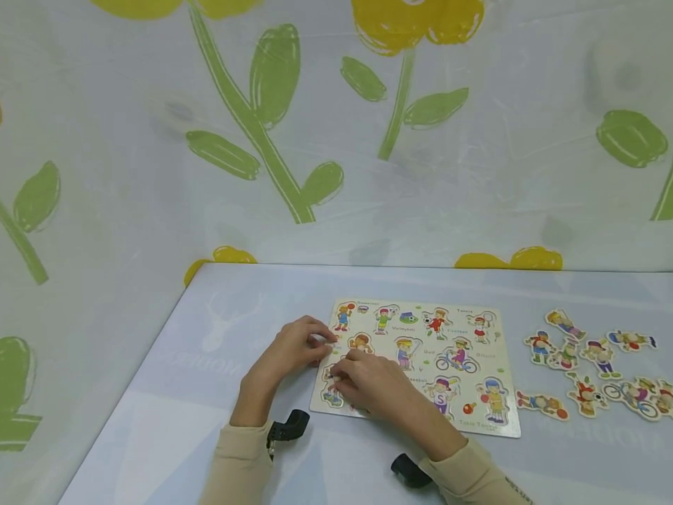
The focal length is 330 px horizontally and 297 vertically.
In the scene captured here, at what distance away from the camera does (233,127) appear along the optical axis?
0.51 meters

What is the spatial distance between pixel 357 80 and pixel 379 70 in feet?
0.11

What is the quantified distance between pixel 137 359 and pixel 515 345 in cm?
64.0

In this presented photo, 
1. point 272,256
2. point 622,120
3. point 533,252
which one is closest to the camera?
point 622,120

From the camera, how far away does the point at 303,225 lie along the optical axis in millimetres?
638

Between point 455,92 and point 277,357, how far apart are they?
1.537 ft

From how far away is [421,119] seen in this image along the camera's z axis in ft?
1.52

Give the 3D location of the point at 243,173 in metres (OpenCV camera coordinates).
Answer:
(-0.158, -0.150, 0.571)

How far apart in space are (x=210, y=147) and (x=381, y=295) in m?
0.41

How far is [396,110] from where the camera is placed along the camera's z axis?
46.4cm

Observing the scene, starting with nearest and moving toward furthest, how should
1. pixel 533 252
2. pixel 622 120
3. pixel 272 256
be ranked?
pixel 622 120 < pixel 533 252 < pixel 272 256

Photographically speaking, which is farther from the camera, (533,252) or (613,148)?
(533,252)

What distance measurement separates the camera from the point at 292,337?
1.613 ft

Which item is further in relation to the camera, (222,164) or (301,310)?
(301,310)

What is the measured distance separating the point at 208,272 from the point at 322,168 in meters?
0.38

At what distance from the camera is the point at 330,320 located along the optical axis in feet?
1.98

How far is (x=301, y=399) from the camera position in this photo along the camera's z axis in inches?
19.91

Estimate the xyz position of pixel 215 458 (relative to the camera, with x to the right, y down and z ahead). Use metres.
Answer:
(-0.144, 0.273, 0.402)

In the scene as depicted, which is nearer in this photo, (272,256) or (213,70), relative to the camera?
(213,70)

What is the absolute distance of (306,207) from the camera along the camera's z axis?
0.61 metres

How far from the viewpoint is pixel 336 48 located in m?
0.42

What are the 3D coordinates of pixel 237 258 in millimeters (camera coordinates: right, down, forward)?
(-215, 15, 730)

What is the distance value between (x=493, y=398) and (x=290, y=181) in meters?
0.49
